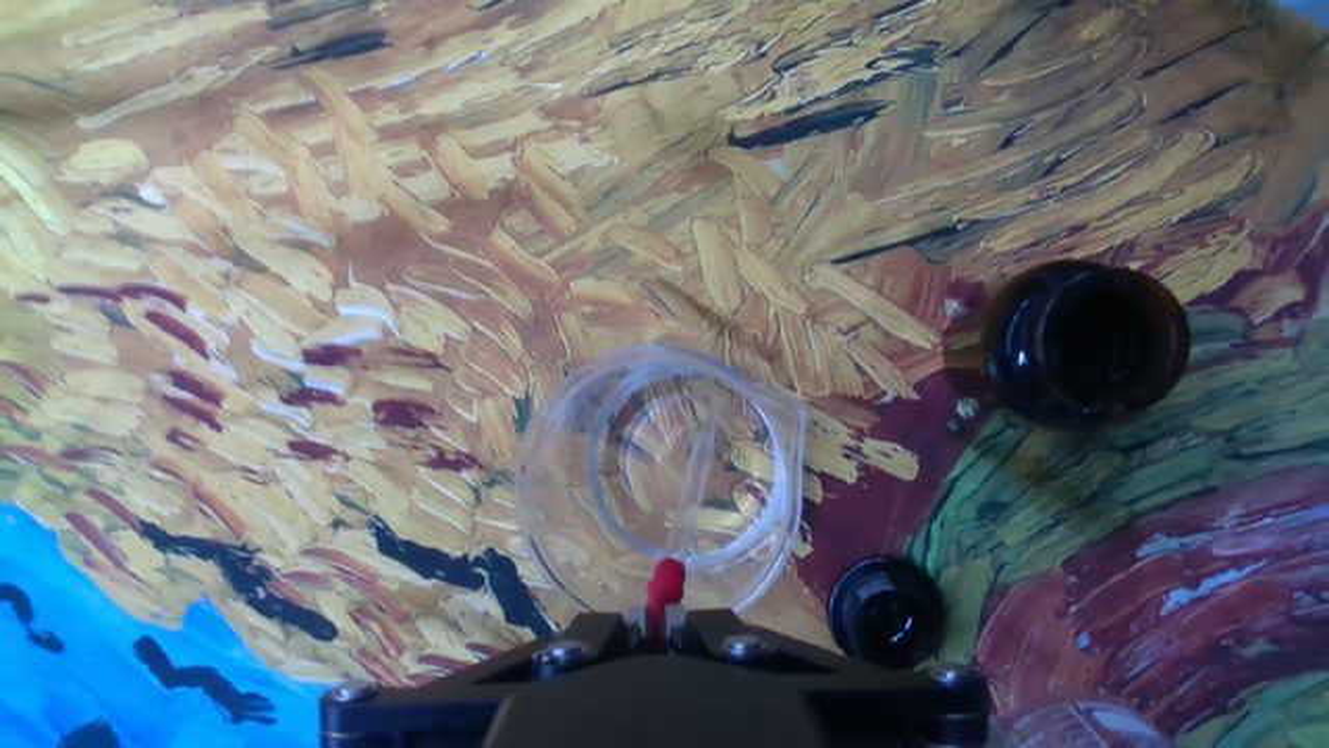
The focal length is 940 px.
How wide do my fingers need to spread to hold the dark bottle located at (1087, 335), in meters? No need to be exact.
0.06 meters
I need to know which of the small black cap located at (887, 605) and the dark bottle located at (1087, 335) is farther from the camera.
The small black cap
